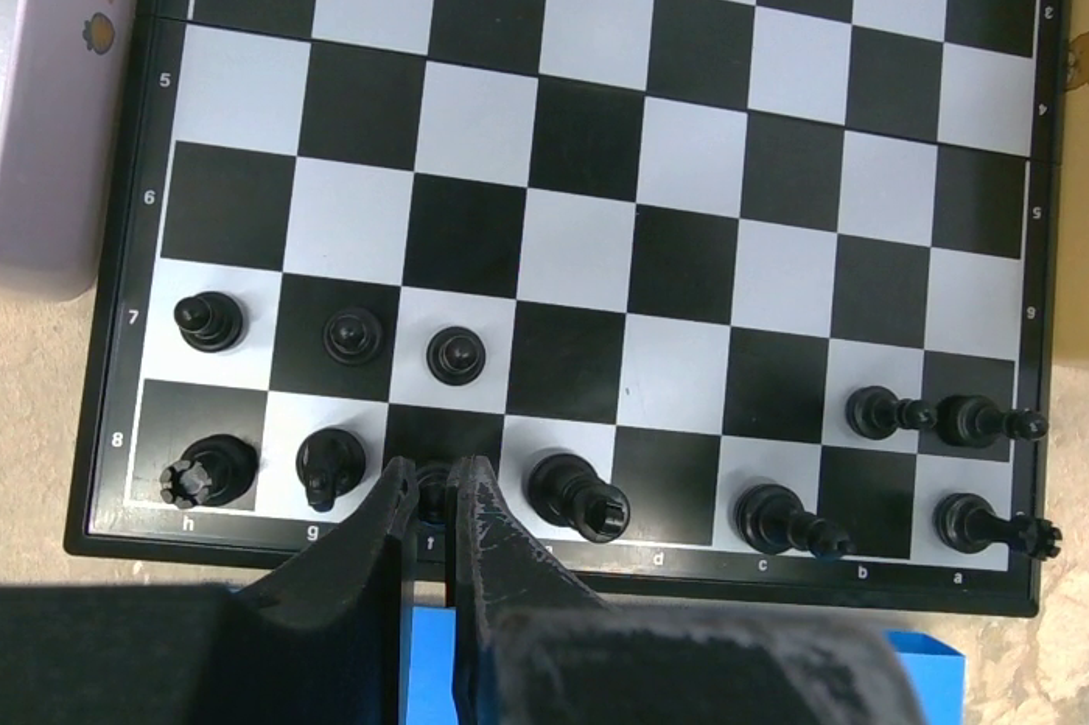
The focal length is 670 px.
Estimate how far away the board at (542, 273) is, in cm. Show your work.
Actual size ≈ 27.7 cm
Edge pixels: (106, 251), (1051, 299)
Size in the image = √((1051 − 106)² + (299 − 251)²) = 946 px
Distance = focal length × actual size ÷ size in the image = 670 × 27.7 ÷ 946 = 19.6 cm
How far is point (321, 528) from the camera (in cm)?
17.5
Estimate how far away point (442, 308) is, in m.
0.181
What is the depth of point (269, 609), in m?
0.067
